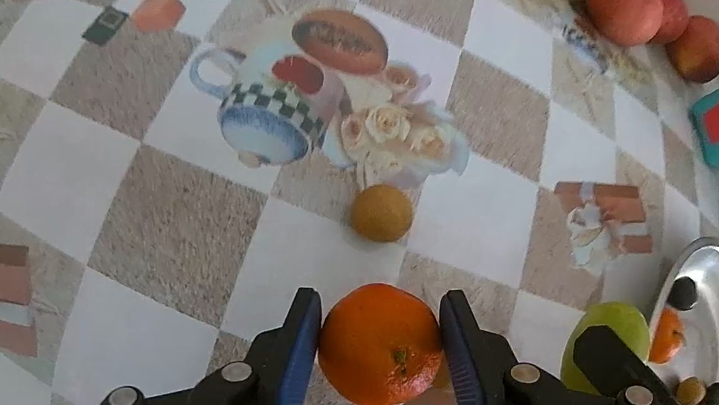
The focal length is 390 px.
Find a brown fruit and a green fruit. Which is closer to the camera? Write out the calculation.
Brown fruit: pixel (381, 211), depth ≈ 16.0 cm
Green fruit: pixel (621, 318), depth ≈ 12.9 cm
Compare the depths: 12.9 < 16.0
Closer to the camera: green fruit
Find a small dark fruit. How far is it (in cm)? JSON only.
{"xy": [684, 289], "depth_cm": 21.4}
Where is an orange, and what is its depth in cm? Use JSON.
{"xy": [381, 346], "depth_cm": 11.0}
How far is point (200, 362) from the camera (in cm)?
14.0
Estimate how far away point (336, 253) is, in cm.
17.0
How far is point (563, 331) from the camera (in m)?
0.19
